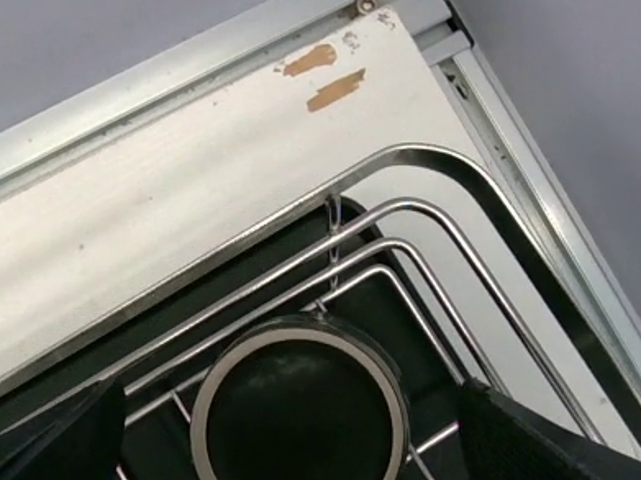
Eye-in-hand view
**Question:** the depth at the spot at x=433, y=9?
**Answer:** The picture puts the spot at x=433, y=9 at a depth of 337 millimetres.

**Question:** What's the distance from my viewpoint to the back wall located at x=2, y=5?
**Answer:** The z-distance from the camera to the back wall located at x=2, y=5 is 238 millimetres.

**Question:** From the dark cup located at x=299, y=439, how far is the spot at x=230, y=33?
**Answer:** The actual distance between the dark cup located at x=299, y=439 and the spot at x=230, y=33 is close to 228 millimetres.

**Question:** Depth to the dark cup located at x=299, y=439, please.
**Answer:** In camera coordinates, the dark cup located at x=299, y=439 has a depth of 145 millimetres.

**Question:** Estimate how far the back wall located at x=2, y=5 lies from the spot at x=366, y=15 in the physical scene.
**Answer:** The real-world distance between the spot at x=366, y=15 and the back wall located at x=2, y=5 is approximately 160 millimetres.

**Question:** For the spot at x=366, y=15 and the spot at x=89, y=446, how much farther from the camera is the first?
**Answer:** Taking the spot at x=89, y=446 as the reference, the spot at x=366, y=15 is farther away by 200 millimetres.

